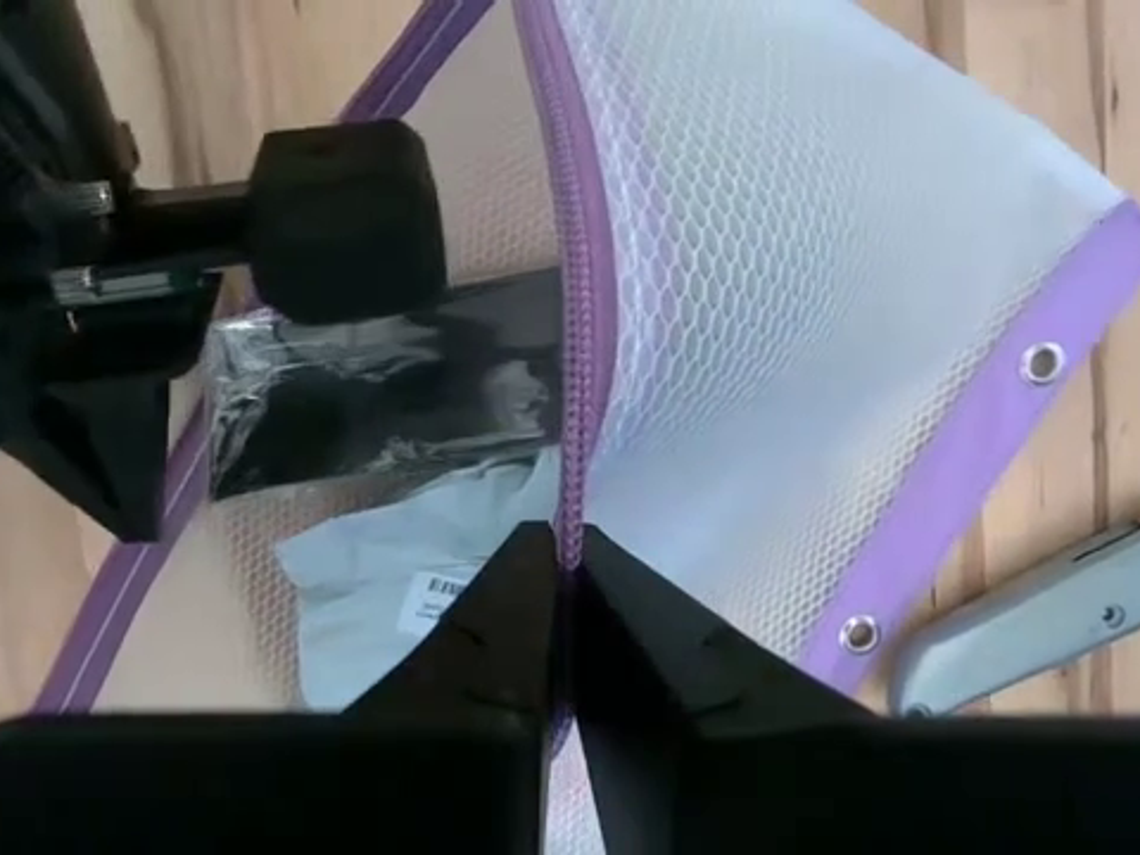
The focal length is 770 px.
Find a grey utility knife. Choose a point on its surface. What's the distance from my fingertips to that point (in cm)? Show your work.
Where the fingertips would meet: pixel (563, 559), depth ≈ 10.9 cm
Grey utility knife: pixel (1074, 592), depth ≈ 24.8 cm
Forward = object depth - fingertip depth = 24.8 - 10.9 = 13.9 cm
Right of the fingertips ≈ 18.1 cm
Down from the fingertips ≈ 3.5 cm
Total distance = √(forward² + right² + down²) = √(13.9² + 18.1² + 3.5²) = 23.1 cm
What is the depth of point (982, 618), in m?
0.253
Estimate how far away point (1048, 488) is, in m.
0.263
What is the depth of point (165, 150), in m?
0.243
